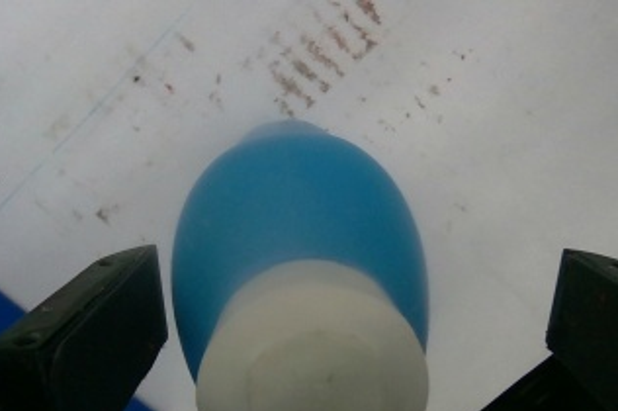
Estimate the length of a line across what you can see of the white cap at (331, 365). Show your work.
True size ≈ 3.0 cm
Edges: (202, 365), (425, 365)
Size in the image = 425 - 202 = 223 px
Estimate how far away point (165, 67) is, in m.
0.21
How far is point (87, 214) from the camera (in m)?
0.23
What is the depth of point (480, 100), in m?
0.23
